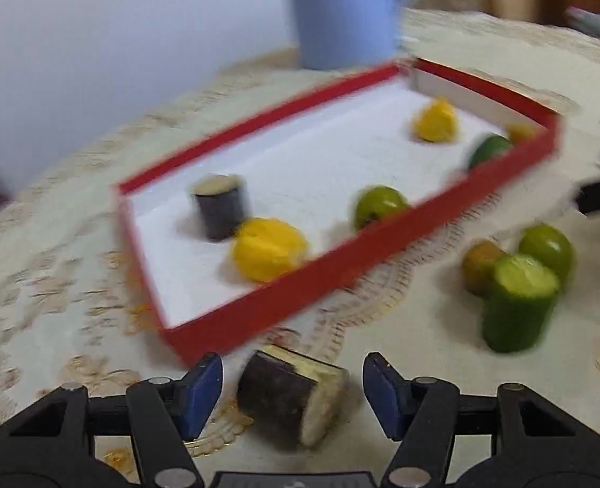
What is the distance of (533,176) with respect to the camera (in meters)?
0.251

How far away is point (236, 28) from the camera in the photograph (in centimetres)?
101.4

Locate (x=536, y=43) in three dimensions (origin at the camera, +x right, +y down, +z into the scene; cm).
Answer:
(37.8, -32.6, 50.0)

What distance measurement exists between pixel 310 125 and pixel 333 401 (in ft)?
0.890

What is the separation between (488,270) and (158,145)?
0.393 m

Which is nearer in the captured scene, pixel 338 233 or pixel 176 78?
pixel 338 233

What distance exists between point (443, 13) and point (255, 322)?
2.784 ft

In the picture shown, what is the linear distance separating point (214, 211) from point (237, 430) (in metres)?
0.141

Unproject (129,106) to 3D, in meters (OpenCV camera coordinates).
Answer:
(-0.491, -0.404, 1.041)

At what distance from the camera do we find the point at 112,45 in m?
0.921

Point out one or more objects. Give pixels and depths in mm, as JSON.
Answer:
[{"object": "green round fruit", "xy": [548, 246], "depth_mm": 165}]

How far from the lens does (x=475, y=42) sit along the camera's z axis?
526 mm

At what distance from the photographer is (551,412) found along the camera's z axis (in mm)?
70

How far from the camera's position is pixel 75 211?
0.368m

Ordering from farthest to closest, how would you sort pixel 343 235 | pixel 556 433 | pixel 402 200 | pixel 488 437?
pixel 343 235 → pixel 402 200 → pixel 488 437 → pixel 556 433

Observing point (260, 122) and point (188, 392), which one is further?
point (260, 122)

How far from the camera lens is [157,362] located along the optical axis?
19.9 cm

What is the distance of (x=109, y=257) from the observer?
28.7 cm
